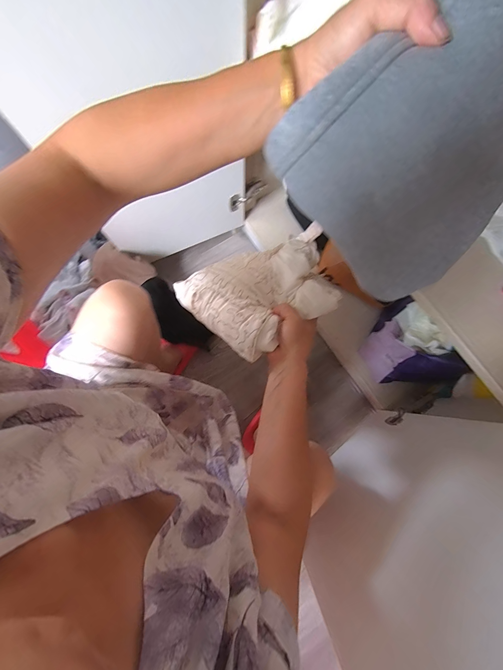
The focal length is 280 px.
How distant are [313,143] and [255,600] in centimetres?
33.3

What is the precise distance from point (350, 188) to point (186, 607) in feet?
0.976

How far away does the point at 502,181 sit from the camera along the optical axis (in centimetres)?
24.3

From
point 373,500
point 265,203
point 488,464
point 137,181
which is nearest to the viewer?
point 137,181

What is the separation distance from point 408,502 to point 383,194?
428mm

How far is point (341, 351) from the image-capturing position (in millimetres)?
817

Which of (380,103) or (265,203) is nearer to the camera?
(380,103)

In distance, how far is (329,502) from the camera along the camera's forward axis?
51.1 cm

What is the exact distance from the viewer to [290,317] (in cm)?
39.8

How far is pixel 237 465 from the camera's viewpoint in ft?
1.478

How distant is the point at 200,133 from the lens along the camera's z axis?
0.232m

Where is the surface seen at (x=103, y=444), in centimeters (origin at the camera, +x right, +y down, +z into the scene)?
(-11.9, 8.8, 22.9)

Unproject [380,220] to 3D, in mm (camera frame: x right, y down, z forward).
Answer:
(101, -90, 223)

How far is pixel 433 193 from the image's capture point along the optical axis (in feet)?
0.712

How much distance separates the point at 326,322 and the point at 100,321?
0.592 m

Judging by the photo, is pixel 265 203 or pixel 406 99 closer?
pixel 406 99

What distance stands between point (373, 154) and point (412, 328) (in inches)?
20.75

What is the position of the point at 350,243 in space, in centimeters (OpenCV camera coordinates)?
(8.1, -7.6, 23.4)

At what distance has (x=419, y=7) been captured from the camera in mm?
174

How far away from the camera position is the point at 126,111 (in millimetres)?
223

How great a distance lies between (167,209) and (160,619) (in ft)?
2.399

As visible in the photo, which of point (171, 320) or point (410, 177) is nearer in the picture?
point (410, 177)

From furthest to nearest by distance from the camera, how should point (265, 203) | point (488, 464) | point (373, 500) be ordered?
point (265, 203) → point (373, 500) → point (488, 464)
